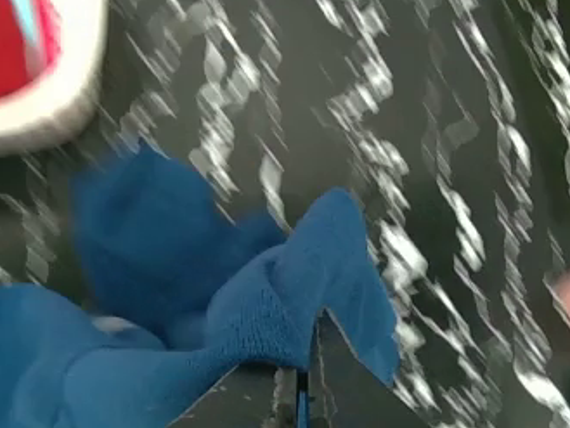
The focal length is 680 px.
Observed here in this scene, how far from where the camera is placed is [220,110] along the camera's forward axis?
1.796ft

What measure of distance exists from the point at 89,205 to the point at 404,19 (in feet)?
0.973

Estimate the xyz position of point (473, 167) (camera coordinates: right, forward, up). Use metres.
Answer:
(0.148, 0.529, 0.037)

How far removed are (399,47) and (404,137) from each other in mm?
80

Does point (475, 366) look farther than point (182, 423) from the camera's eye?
Yes

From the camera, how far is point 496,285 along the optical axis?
0.501 metres

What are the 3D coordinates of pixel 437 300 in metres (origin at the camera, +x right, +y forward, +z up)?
(0.113, 0.498, -0.064)

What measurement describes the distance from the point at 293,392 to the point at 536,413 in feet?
1.422

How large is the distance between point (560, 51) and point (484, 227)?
0.170 metres

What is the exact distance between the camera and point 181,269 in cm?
49.1

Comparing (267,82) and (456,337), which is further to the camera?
(267,82)

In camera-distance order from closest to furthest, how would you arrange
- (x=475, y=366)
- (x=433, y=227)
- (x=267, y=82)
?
(x=475, y=366), (x=433, y=227), (x=267, y=82)

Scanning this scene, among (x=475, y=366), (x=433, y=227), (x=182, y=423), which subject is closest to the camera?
(x=182, y=423)

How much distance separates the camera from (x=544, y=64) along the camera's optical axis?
0.554 meters

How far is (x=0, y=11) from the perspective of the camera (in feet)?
1.701

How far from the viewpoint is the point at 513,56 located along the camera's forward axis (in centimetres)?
55.7

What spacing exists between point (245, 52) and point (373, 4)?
4.58 inches

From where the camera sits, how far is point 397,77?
21.77 inches

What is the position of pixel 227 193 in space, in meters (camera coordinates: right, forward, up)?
(-0.044, 0.526, 0.016)

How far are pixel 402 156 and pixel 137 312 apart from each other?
0.233 m

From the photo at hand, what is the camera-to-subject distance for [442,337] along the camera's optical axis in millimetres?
490

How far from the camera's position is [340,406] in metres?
0.089
